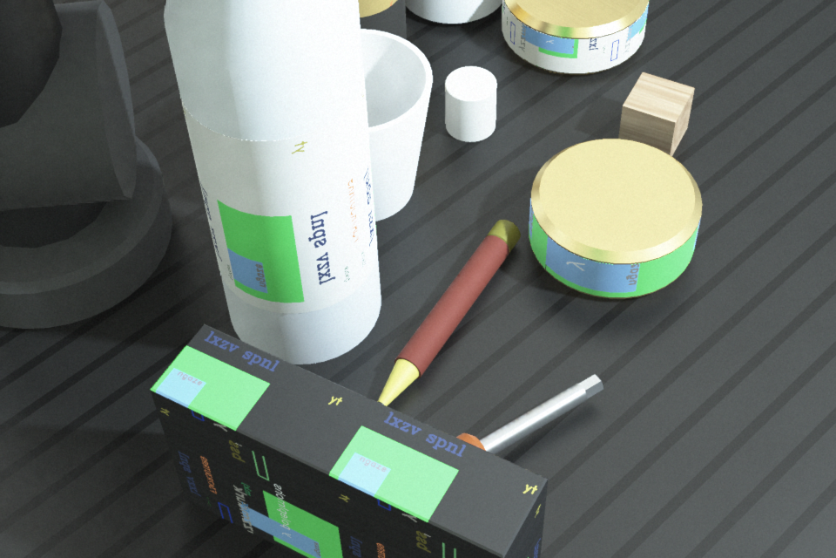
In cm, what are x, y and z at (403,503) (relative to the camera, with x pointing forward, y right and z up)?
(47.5, -0.5, -8.2)

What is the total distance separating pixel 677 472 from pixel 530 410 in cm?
7.1

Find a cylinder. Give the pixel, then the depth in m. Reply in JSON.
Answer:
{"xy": [470, 104], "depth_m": 0.696}

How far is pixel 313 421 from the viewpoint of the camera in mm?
499

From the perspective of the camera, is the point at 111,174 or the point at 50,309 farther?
the point at 50,309

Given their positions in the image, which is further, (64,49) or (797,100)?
(797,100)

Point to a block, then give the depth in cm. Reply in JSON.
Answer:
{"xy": [657, 112], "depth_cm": 68.6}

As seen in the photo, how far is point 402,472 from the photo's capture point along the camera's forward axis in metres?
0.48

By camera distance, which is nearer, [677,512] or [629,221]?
[677,512]

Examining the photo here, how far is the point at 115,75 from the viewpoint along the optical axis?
614 mm

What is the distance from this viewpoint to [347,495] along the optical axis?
1.604ft

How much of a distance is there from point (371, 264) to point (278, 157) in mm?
105

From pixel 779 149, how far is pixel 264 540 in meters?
0.35

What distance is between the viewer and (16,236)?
625mm

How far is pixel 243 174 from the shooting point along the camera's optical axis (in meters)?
0.53

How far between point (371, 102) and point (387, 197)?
0.189 feet

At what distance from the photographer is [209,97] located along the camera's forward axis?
0.50 metres

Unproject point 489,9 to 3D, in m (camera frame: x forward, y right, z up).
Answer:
(0.778, 0.043, 0.162)

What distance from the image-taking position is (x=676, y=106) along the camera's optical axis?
689mm
